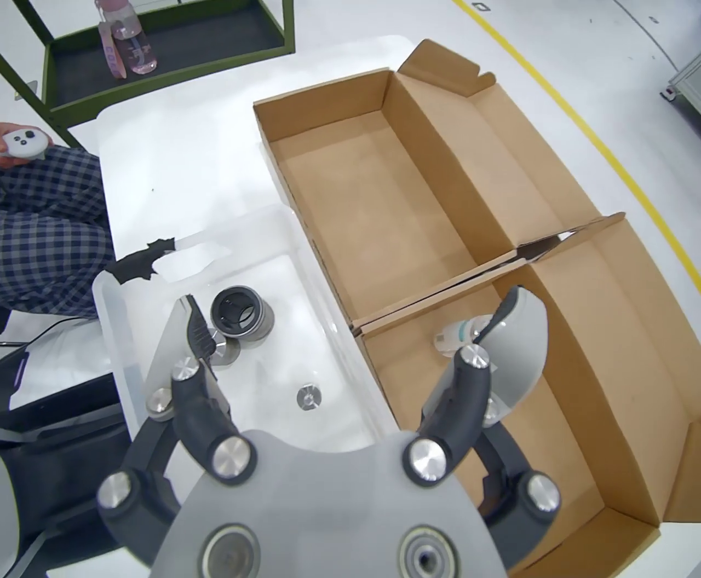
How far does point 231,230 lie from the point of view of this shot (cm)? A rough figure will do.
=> 26
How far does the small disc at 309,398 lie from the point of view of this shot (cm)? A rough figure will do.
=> 30
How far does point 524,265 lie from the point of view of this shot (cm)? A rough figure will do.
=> 30
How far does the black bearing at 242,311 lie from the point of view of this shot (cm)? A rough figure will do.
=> 28
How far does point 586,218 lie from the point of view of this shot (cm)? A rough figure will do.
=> 40
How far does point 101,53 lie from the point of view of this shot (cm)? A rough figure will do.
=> 69
